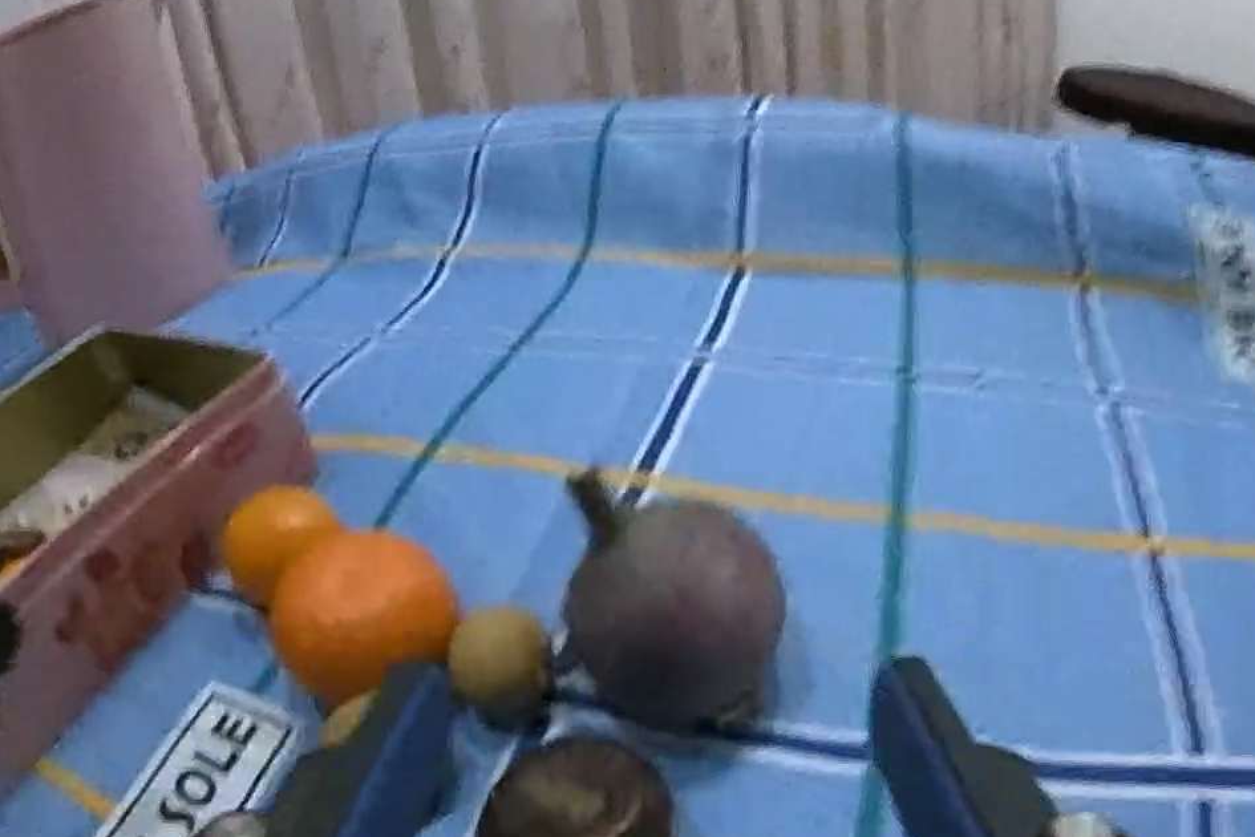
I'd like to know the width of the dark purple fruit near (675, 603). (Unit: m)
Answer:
0.046m.
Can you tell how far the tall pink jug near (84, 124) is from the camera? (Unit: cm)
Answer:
35.0cm.
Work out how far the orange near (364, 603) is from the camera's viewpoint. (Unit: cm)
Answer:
17.7cm.
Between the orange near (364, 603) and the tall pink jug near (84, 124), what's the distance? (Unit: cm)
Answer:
38.5cm.
